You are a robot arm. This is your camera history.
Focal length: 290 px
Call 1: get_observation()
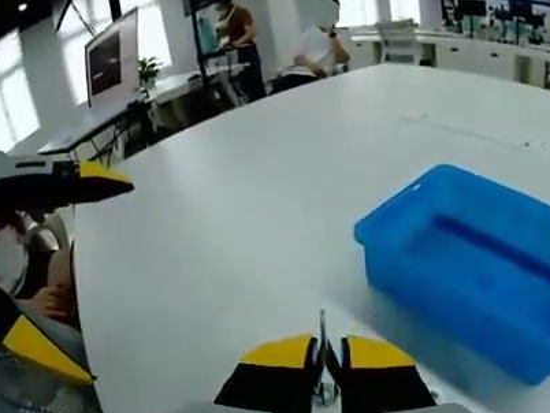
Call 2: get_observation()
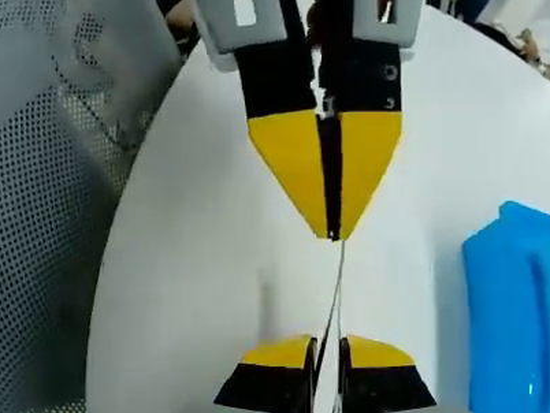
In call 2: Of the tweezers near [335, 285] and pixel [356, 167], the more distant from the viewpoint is the tweezers near [335, 285].
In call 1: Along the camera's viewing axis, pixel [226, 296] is 23.4 cm out.
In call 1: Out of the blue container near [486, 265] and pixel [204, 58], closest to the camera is the blue container near [486, 265].
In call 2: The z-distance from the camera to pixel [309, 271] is 15.4 cm.
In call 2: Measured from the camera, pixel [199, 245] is 15.1 cm away.
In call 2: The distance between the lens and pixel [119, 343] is 12.0 cm.
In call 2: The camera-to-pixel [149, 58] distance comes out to 19.8 cm.
